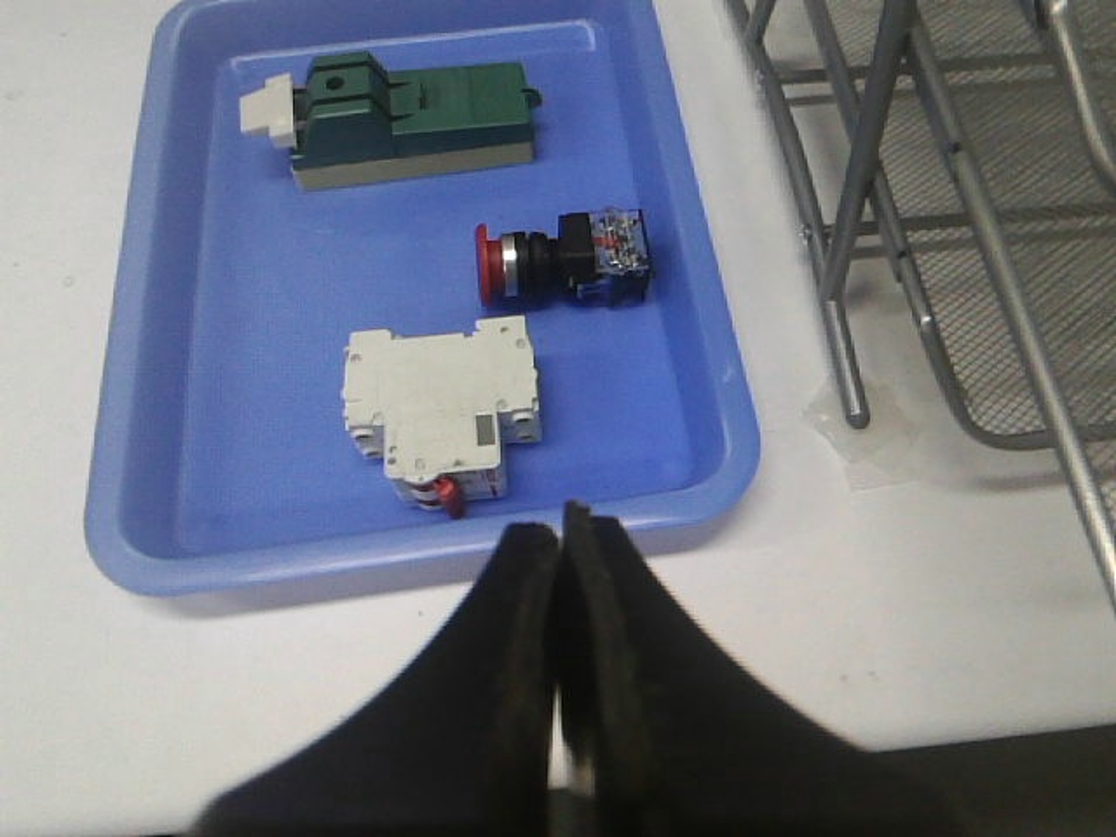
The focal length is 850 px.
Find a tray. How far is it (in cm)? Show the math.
Pixel: (231, 480)
Edges: (115, 297), (722, 297)
Apparent span = 722 - 115 = 607 px
Physical span ~ 26.4 cm
Depth = focal length * physical span / apparent span = 850 * 26.4 / 607 = 37.0 cm
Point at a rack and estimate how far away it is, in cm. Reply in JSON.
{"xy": [954, 170], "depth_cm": 26.6}
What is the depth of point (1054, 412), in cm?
23.1
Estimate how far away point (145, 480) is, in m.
0.346
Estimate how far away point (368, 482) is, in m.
0.362
